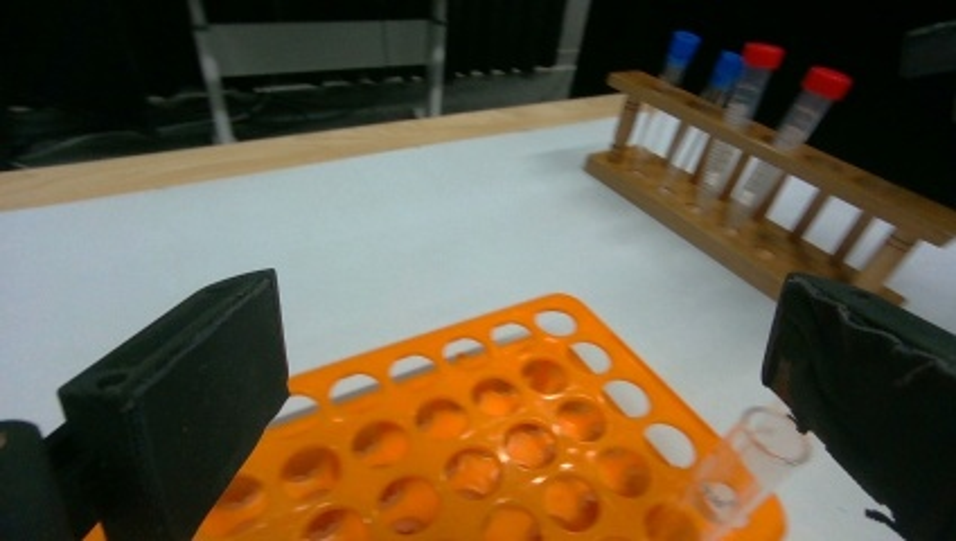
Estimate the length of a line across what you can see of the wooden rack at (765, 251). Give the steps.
Physical size ~ 21.3 cm
Opposite edges: (615, 143), (895, 268)
Size in pixels = sqrt((895 - 615)**2 + (268 - 143)**2) = 307 px
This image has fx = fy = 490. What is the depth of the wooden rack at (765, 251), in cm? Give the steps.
Distance from the camera = focal length * physical size / size in pixels = 490 * 21.3 / 307 = 34.0 cm
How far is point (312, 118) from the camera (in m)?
1.884
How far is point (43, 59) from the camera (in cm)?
139.2
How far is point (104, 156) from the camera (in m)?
1.518
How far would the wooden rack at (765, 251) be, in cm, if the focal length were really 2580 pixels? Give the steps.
Distance from the camera = focal length * physical size / size in pixels = 2580 * 21.3 / 307 = 179.0 cm
